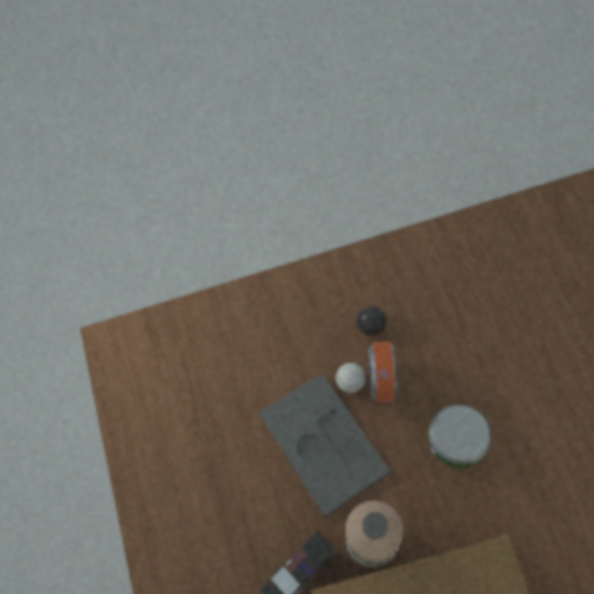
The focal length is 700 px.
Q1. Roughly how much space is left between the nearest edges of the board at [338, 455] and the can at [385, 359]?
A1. Around 3.9 cm.

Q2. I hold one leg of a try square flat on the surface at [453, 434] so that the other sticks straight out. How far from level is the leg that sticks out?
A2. Around 90°.

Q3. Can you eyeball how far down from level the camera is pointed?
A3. Around 64°.

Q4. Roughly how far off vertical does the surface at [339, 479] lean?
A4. Around 90°.

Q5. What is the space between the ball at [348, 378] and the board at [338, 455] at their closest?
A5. Around 1.0 cm.

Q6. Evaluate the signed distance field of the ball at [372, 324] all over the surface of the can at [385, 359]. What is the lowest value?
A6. Around 2.6 cm.

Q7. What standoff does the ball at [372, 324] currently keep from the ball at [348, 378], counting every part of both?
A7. Around 5.1 cm.

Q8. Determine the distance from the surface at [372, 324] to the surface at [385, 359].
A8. Around 8.5 cm.

